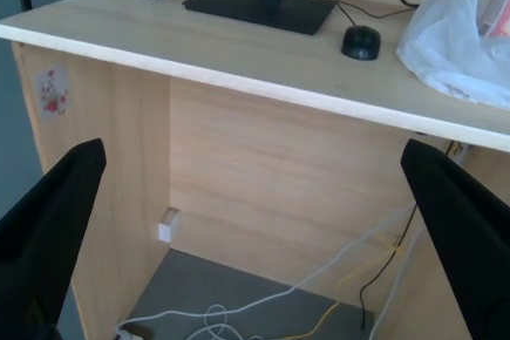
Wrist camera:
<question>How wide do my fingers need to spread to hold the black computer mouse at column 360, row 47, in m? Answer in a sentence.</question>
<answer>Side to side, the width of the black computer mouse at column 360, row 47 is about 0.049 meters.</answer>
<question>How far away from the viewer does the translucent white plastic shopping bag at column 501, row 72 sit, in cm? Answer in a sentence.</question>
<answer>The translucent white plastic shopping bag at column 501, row 72 sits 42.5 centimeters from the camera.</answer>
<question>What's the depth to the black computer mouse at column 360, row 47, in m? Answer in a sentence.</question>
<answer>From the lens, the black computer mouse at column 360, row 47 is about 0.531 meters away.</answer>
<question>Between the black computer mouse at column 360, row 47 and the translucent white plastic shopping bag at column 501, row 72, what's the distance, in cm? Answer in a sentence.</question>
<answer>The distance separating the black computer mouse at column 360, row 47 and the translucent white plastic shopping bag at column 501, row 72 is roughly 17.0 centimeters.</answer>
